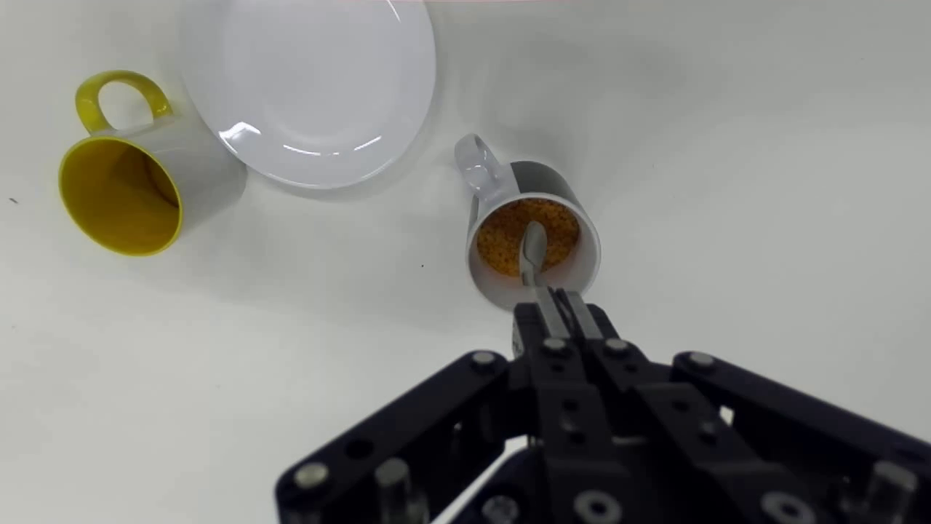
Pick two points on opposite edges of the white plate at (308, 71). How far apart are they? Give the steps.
Physical span ~ 18.3 cm
Edge pixels: (189, 94), (431, 94)
Span in pixels = 431 - 189 = 242 px
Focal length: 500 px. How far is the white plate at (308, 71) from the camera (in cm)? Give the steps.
Distance from the camera = focal length * physical span / span in pixels = 500 * 18.3 / 242 = 37.8 cm
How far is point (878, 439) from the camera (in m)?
0.093
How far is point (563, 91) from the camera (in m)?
0.377
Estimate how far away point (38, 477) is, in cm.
57.6
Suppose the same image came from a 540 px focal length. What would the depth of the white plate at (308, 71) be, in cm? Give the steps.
Distance from the camera = focal length * physical span / span in pixels = 540 * 18.3 / 242 = 40.8 cm
